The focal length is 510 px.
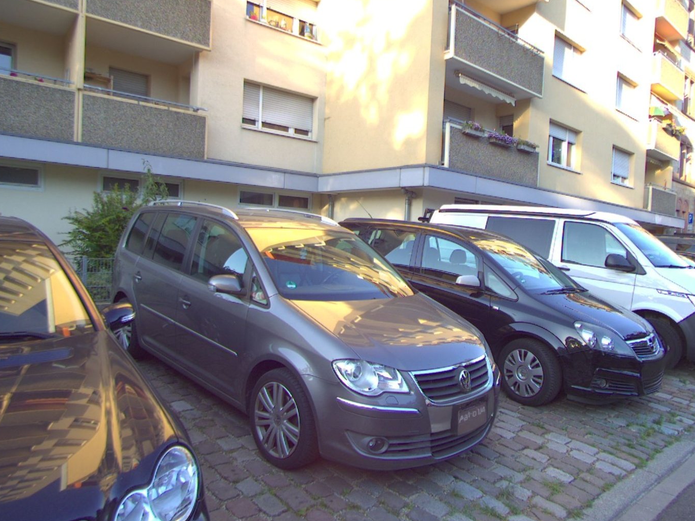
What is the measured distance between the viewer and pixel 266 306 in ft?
11.6

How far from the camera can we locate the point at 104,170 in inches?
455

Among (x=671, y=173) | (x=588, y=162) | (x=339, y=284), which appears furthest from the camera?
(x=671, y=173)

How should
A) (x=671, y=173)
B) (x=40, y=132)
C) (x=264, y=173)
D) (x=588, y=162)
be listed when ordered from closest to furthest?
(x=40, y=132) → (x=264, y=173) → (x=588, y=162) → (x=671, y=173)

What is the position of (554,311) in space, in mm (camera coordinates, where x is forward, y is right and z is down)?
(4765, 1923, 457)

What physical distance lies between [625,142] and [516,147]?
8.83 metres

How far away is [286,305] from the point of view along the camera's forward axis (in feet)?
11.0

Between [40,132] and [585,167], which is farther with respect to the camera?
[585,167]

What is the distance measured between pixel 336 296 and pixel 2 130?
9246 millimetres

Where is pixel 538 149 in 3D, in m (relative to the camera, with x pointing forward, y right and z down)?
(15.15, 5.67, -3.15)

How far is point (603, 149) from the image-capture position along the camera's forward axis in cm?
1897

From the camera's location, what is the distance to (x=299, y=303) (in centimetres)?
335

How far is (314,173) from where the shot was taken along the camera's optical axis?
14148 millimetres

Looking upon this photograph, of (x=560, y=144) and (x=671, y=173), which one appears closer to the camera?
(x=560, y=144)

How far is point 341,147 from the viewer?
14.6m

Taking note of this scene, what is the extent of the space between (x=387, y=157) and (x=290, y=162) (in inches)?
116

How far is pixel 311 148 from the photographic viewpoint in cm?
1484

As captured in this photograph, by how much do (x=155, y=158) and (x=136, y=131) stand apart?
74cm

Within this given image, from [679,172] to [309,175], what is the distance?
21060 mm

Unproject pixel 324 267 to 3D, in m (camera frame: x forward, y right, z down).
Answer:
(5.45, -0.25, 0.07)

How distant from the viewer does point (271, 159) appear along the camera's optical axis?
1408 cm

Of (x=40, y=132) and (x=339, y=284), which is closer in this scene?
(x=339, y=284)

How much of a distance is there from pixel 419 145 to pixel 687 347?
24.5 ft
